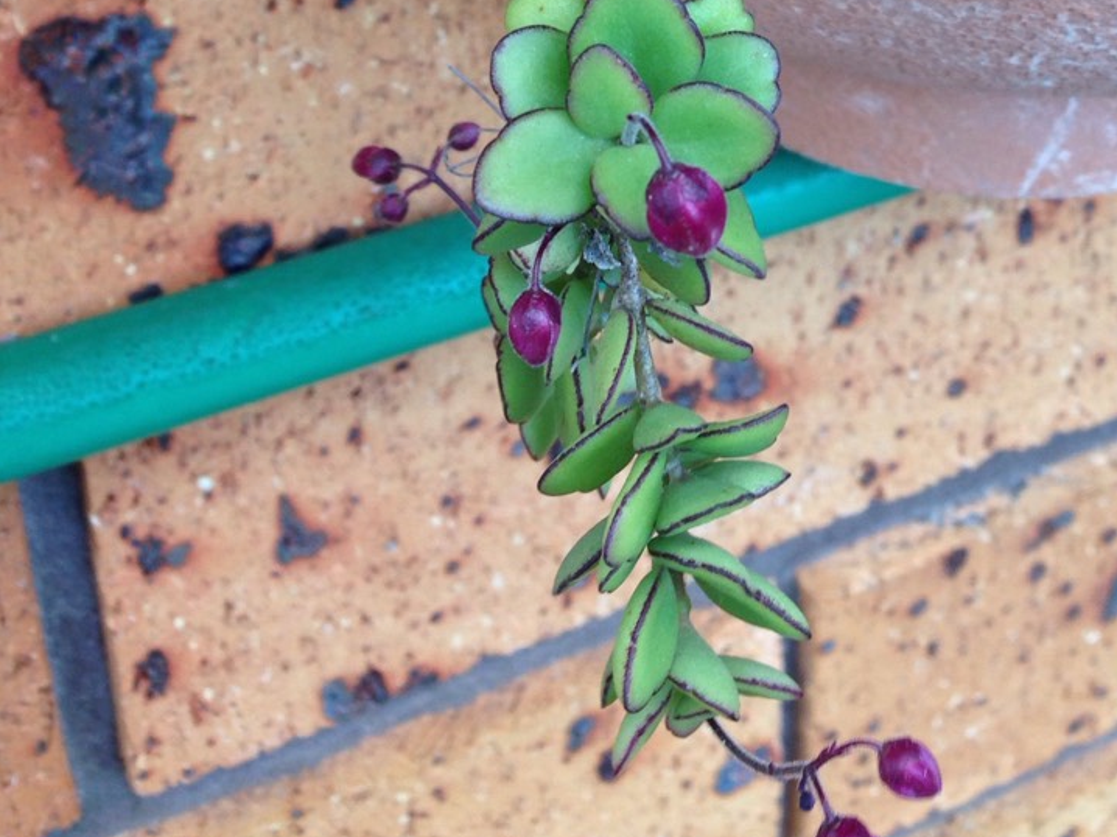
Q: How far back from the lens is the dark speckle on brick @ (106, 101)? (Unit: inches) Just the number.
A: 20.0
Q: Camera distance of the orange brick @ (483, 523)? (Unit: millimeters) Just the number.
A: 588
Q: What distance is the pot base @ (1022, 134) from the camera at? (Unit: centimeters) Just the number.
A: 48.6
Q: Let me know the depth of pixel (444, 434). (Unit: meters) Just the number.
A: 0.576
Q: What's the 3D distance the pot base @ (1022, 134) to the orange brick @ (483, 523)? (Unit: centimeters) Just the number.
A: 16.5
